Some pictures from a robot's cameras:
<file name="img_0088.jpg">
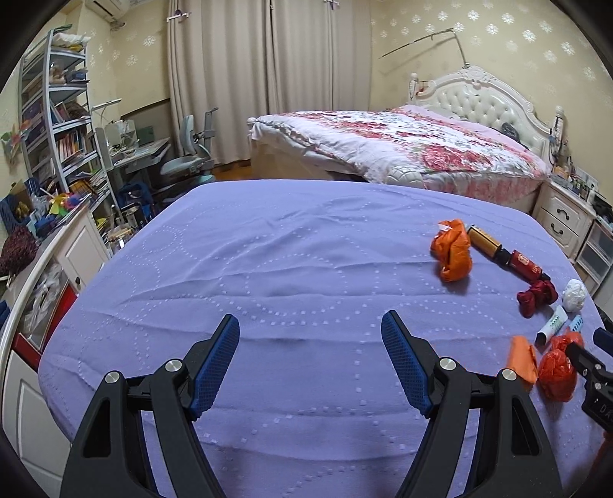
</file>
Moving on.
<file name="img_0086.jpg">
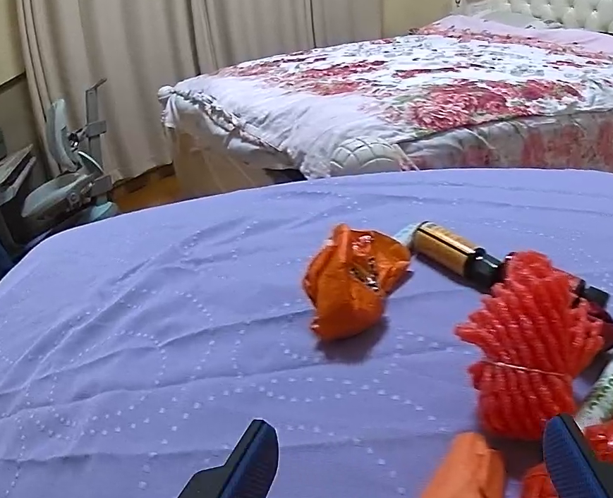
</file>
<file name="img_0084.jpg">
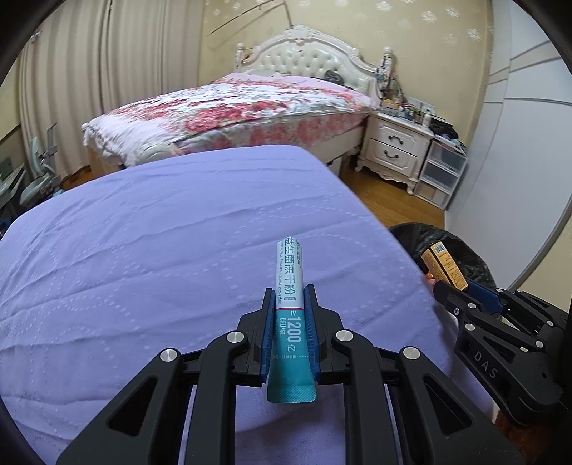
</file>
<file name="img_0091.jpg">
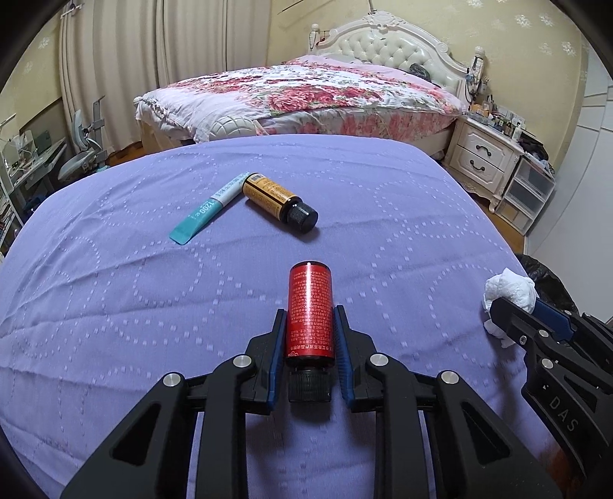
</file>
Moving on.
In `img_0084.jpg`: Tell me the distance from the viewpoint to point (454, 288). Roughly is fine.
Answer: 5 inches
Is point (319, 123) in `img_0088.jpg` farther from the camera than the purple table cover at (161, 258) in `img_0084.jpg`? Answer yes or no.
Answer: yes
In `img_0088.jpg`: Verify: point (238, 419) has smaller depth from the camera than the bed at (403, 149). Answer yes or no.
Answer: yes
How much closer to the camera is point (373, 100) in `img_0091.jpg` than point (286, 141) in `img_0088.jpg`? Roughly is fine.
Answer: 15 inches
